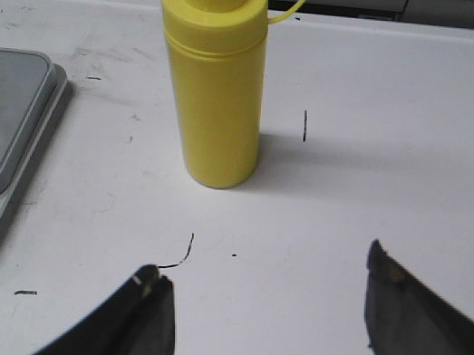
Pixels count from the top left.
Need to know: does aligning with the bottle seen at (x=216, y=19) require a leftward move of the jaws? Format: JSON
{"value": true}
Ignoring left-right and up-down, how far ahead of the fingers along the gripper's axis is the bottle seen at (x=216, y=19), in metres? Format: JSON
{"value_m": 0.153}
